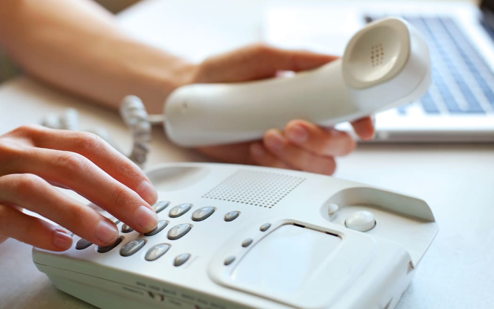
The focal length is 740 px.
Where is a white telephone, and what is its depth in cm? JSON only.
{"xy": [252, 243], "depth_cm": 38.3}
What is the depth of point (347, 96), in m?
0.48
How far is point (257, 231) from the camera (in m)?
0.39
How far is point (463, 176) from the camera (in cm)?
50.7
